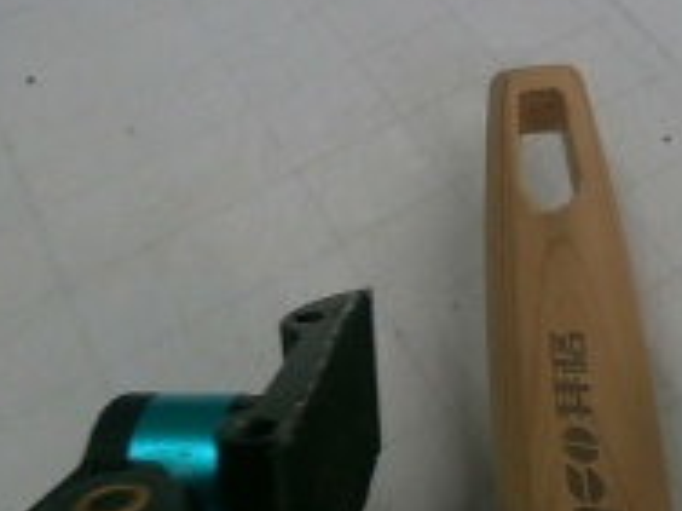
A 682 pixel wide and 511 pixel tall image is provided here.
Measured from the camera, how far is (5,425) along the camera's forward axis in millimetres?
145

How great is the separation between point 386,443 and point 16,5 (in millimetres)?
142

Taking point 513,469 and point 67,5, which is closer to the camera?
point 513,469

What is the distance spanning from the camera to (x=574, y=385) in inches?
3.98

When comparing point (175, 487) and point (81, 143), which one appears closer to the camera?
point (175, 487)

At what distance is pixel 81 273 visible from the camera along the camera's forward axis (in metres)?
0.160

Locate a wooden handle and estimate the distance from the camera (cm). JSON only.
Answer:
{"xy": [571, 411], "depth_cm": 10.0}

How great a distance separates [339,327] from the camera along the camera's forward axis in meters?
0.087

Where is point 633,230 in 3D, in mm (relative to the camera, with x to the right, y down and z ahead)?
(53, -5, 138)

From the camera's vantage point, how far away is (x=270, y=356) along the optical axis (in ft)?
0.463

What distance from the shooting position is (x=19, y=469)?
0.140 m

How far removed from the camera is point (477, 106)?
6.36 inches

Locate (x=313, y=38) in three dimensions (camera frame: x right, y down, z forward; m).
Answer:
(-0.005, -0.047, 0.181)

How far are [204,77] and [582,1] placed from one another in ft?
0.274

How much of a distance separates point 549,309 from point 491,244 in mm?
15

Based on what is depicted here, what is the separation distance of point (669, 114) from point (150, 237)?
4.09 inches

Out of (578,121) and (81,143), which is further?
(81,143)

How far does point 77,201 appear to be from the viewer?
0.169 metres
